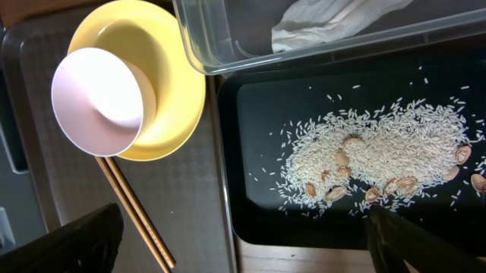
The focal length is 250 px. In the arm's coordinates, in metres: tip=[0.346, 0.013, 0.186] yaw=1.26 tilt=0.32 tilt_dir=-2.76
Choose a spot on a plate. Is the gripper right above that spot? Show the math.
Plate: pixel (129, 27)
Spot straight below the gripper: (277, 135)
Offset right in the image ~ -0.180 m
Offset up in the image ~ 0.125 m
Image right, in the arm's axes = (cos(yaw), sin(yaw)) = (cos(1.26), sin(1.26)) = (0.306, 0.952)
Image up, in the arm's axes = (-sin(yaw), cos(yaw)) = (-0.952, 0.306)
Move = offset right * image right + offset up * image up = -0.180 * (0.306, 0.952) + 0.125 * (-0.952, 0.306) = (-0.174, -0.133) m
Target = tip + move = (0.346, 0.013) + (-0.174, -0.133) = (0.172, -0.120) m
Length of the move = sqrt((-0.174)**2 + (-0.133)**2) = 0.219 m
Lined up (within 0.02 m)? 0.219 >= 0.02, so no
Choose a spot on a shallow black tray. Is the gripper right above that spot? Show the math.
Shallow black tray: pixel (266, 98)
Spot straight below the gripper: (277, 135)
Offset right in the image ~ -0.013 m
Offset up in the image ~ 0.042 m
Image right, in the arm's axes = (cos(yaw), sin(yaw)) = (cos(1.26), sin(1.26)) = (0.306, 0.952)
Image up, in the arm's axes = (-sin(yaw), cos(yaw)) = (-0.952, 0.306)
Move = offset right * image right + offset up * image up = -0.013 * (0.306, 0.952) + 0.042 * (-0.952, 0.306) = (-0.044, 0.000) m
Target = tip + move = (0.346, 0.013) + (-0.044, 0.000) = (0.302, 0.013) m
Length of the move = sqrt((-0.044)**2 + 0.000**2) = 0.044 m
Lined up (within 0.02 m)? 0.044 >= 0.02, so no
